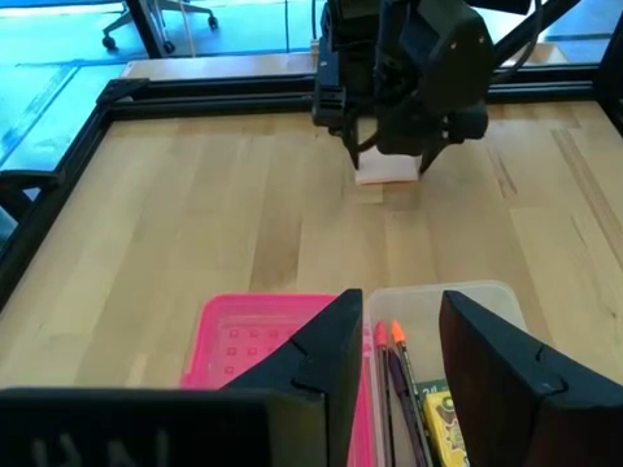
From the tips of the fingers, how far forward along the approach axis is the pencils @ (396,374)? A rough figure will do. 19 cm
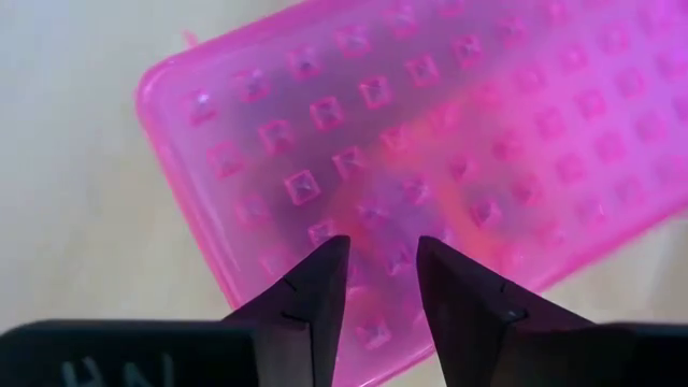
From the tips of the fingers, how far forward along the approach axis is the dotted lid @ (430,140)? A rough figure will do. 5 cm
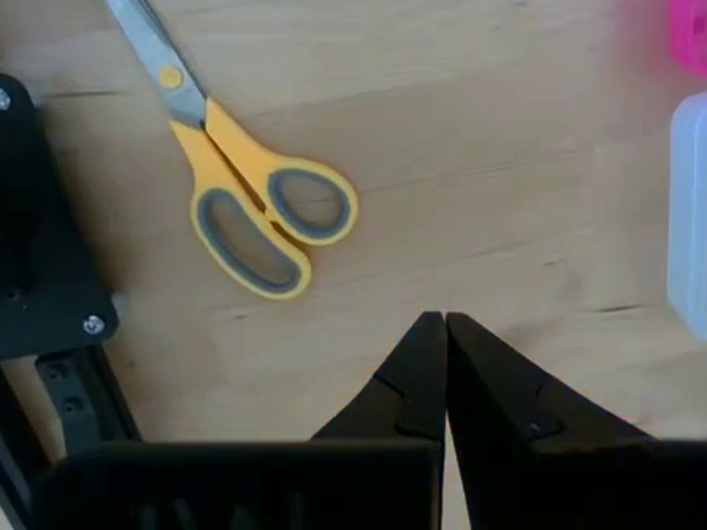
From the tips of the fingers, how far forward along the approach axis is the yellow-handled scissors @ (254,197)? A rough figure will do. 15 cm
